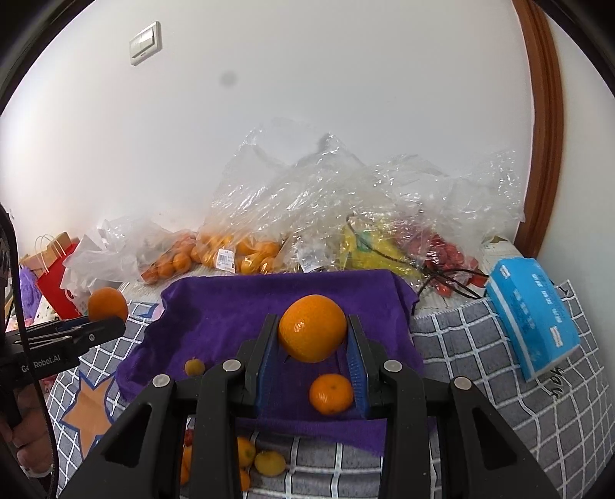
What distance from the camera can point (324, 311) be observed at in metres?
0.107

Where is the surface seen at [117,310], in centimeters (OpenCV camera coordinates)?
(-16.6, 4.2, 14.8)

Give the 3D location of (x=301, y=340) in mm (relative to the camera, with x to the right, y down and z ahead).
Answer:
(-5, 35, 100)

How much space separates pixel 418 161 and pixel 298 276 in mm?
219

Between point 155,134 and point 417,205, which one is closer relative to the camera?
point 417,205

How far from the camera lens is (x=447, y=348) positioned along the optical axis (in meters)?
0.237

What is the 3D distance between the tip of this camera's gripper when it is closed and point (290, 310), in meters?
0.025

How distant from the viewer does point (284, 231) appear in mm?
400

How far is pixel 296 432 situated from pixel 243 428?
0.060 metres

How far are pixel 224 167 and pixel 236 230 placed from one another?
4.95 inches

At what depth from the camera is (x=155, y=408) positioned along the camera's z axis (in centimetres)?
4.9

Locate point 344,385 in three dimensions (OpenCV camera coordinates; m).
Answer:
(0.030, 0.118, 0.200)

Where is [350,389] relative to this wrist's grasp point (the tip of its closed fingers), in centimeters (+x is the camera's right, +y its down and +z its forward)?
(3.5, 8.5, 6.9)

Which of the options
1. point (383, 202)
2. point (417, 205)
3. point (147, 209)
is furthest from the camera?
point (147, 209)

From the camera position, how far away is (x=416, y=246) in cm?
31.3

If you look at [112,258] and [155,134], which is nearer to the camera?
[112,258]

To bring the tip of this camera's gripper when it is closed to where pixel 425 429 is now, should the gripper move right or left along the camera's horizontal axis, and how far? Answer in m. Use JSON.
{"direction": "right", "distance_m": 0.029}

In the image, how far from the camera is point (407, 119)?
323 millimetres

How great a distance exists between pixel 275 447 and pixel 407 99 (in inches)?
19.99

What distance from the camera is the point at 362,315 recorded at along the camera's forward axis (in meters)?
0.297

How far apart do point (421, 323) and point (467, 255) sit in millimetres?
144

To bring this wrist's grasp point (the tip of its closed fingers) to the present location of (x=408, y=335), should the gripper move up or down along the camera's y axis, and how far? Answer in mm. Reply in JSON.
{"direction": "down", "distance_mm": 42}

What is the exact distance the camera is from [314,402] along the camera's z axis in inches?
7.76

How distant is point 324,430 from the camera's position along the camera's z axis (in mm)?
167

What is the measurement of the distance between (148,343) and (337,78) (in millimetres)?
484

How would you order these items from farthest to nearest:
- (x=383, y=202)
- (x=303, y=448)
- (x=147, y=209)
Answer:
(x=147, y=209) > (x=383, y=202) > (x=303, y=448)

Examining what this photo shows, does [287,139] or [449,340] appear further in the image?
[287,139]
